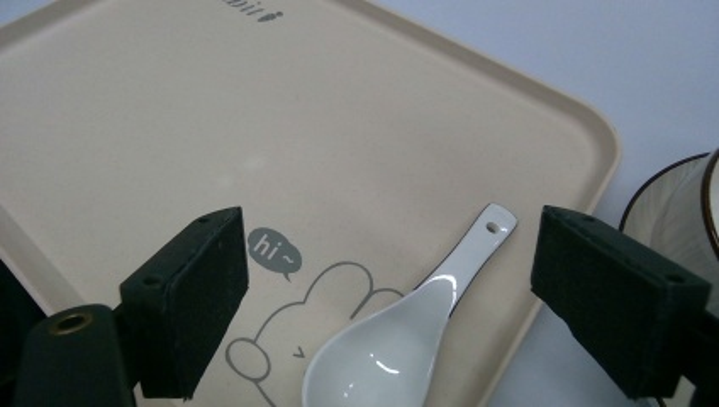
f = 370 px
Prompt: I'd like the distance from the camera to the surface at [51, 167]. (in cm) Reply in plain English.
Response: The depth is 20.8 centimeters.

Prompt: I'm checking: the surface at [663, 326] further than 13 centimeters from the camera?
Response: No.

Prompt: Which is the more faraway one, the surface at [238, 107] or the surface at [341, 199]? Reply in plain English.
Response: My answer is the surface at [238, 107].

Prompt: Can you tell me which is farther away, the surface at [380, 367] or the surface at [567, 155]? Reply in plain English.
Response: Probably the surface at [567, 155].

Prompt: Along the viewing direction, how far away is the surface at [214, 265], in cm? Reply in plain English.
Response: Close to 7.9 centimeters.

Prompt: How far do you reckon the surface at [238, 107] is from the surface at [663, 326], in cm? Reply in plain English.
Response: Estimated: 22.5 centimeters.

